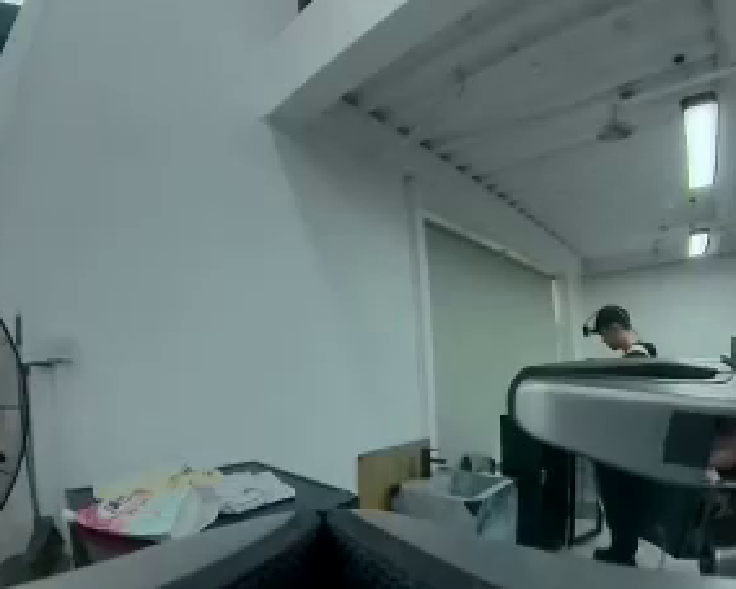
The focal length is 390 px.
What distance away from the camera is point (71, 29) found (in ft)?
3.63

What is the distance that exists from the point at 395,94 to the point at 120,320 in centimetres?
188.4

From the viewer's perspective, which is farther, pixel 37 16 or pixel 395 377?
pixel 395 377

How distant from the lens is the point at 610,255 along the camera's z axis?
556.2cm

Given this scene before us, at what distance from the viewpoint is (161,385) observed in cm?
122.8

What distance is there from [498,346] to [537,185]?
151.8cm

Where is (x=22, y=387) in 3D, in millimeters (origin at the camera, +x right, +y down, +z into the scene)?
(-927, 242, 795)

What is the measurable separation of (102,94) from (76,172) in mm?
349

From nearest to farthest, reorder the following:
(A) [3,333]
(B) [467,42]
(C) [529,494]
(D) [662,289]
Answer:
1. (A) [3,333]
2. (B) [467,42]
3. (C) [529,494]
4. (D) [662,289]

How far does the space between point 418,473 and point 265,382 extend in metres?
1.18

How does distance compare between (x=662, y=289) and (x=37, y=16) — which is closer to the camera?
(x=37, y=16)

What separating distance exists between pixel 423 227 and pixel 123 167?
6.373ft

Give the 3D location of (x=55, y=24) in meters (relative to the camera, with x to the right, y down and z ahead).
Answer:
(-1.138, -1.071, 1.059)

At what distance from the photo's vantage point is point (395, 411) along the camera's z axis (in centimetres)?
219.1

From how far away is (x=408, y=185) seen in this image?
2.69 meters

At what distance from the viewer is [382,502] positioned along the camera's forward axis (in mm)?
1952

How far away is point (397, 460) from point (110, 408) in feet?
5.07

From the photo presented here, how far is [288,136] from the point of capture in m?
1.89

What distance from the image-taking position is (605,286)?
550.7 centimetres

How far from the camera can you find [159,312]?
1.27 metres

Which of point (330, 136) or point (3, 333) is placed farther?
point (330, 136)

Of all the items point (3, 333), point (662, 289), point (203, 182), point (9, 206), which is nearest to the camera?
point (3, 333)

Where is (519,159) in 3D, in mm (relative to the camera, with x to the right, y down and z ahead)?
(1178, -1041, 2941)
